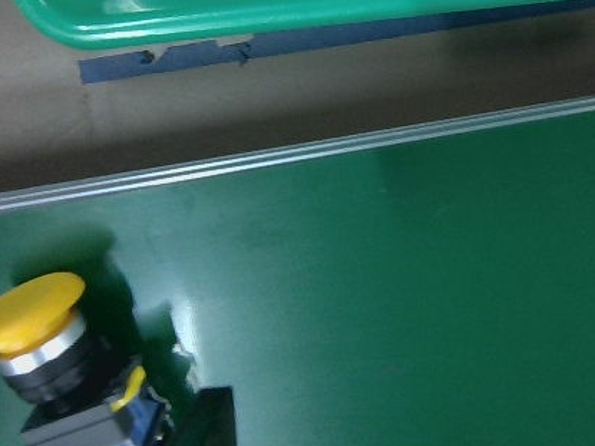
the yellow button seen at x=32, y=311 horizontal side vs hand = left
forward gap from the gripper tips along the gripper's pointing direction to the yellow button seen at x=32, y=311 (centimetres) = 4.8
